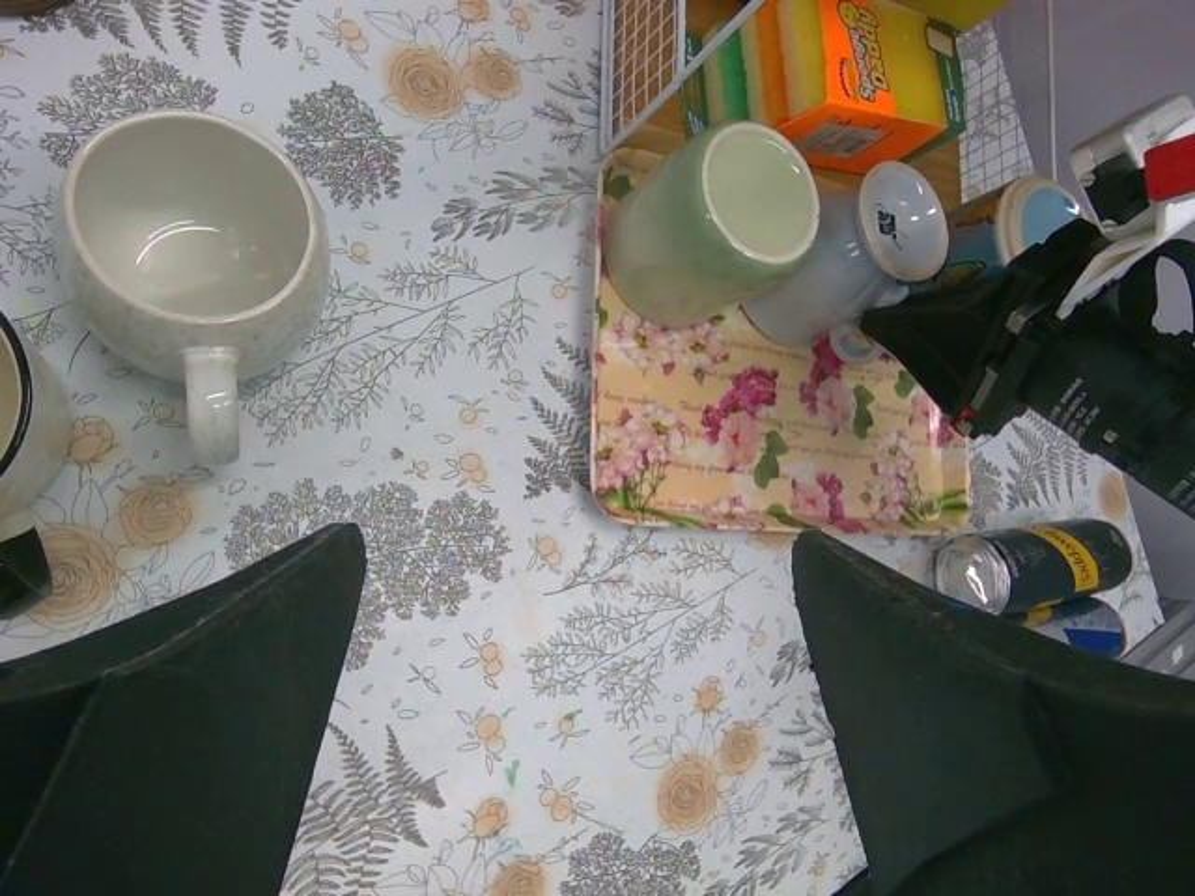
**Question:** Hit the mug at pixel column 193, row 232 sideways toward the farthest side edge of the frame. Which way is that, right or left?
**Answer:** right

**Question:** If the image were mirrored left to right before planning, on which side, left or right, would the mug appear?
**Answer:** right

